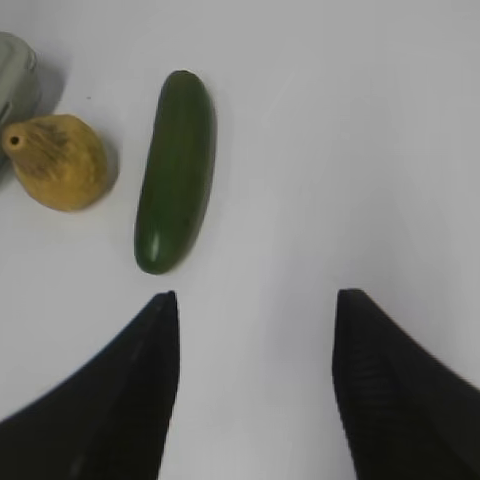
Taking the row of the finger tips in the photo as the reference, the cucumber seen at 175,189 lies above it.
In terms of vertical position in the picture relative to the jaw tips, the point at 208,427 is further down.
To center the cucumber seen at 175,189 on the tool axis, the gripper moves 6 cm left and 6 cm down.
